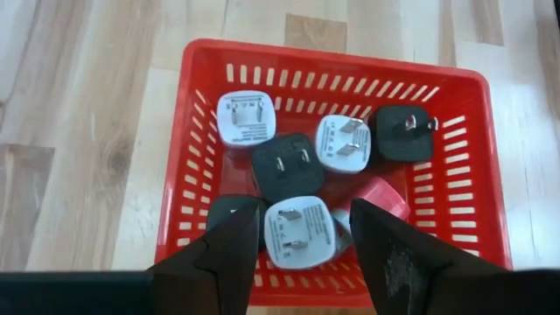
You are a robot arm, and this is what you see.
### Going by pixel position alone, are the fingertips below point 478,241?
No.

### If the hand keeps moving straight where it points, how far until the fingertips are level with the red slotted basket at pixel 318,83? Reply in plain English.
2.2 inches ahead.

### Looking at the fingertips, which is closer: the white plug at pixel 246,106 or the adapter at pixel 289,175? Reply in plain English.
The nearer one: the adapter.

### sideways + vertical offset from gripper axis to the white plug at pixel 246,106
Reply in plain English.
Shift 1.1 inches left and 1.2 inches up.

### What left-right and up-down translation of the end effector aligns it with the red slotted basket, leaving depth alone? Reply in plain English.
That's 0.3 inches right and 1.7 inches up.

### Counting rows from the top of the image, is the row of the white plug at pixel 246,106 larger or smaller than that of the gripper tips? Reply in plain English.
The row number is smaller for the white plug at pixel 246,106.

